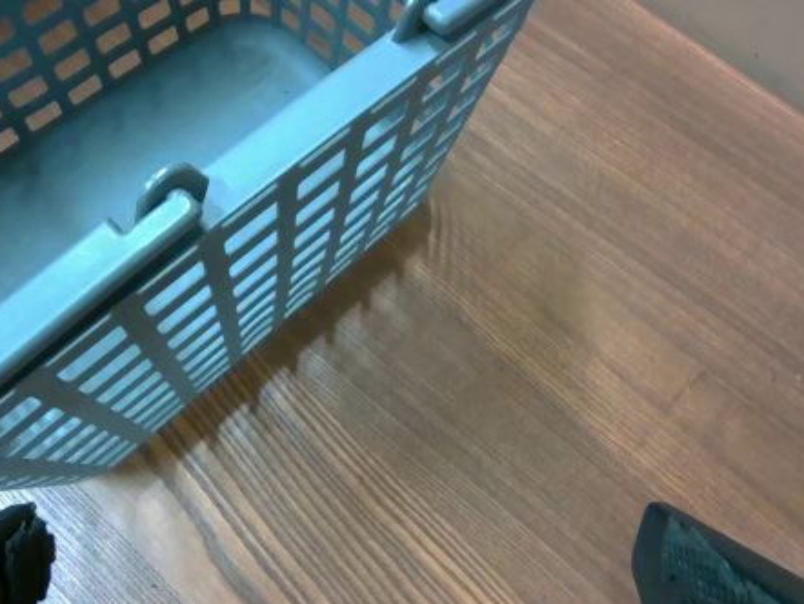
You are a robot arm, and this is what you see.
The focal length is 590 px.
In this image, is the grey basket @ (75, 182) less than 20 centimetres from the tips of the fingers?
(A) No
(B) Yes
A
